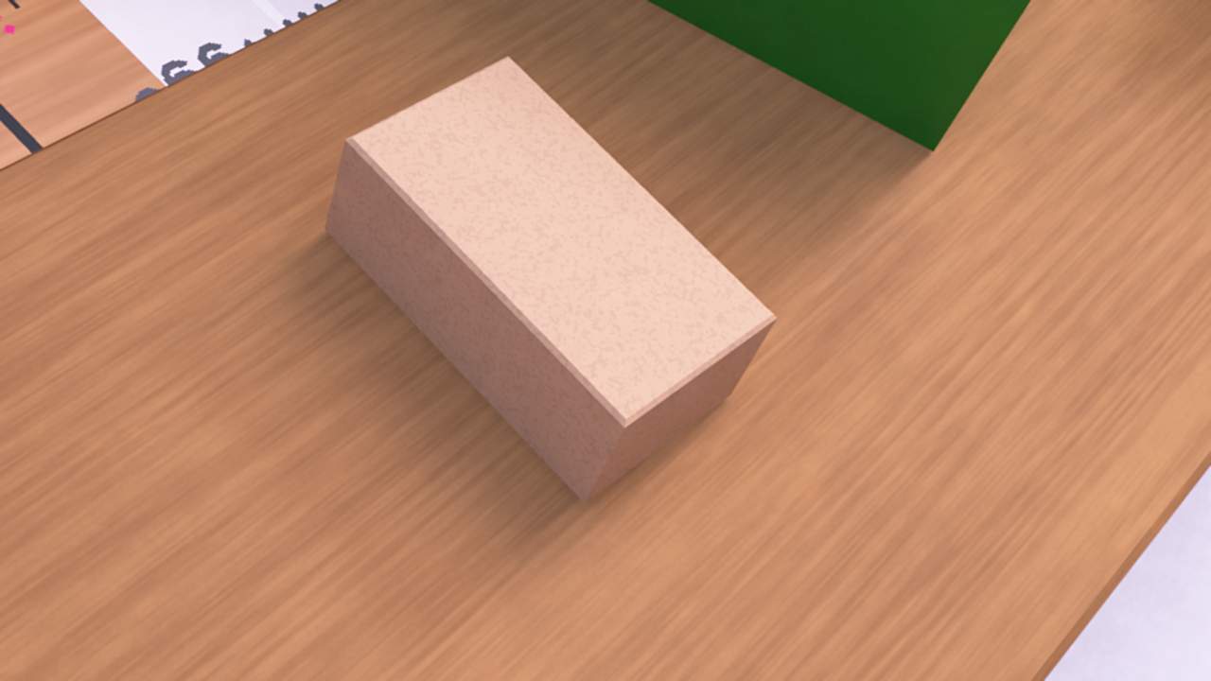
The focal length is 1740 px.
Input: How far does the box at (544,273) sit from the surface at (457,120)?
a: 34 millimetres
b: 59 millimetres
Output: a
Input: camera to the box at (544,273) distance pls
a: 285 millimetres
b: 164 millimetres
Output: a
Input: How far off is the surface at (978,363) from the surface at (916,505)?
a: 38 millimetres
b: 24 millimetres
Output: a
Input: Estimate depth: the surface at (464,305).
a: 289 millimetres
b: 185 millimetres
c: 118 millimetres
Output: a
Input: Please report the distance between the lens and the surface at (916,505).
a: 312 millimetres
b: 546 millimetres
c: 178 millimetres
Output: a
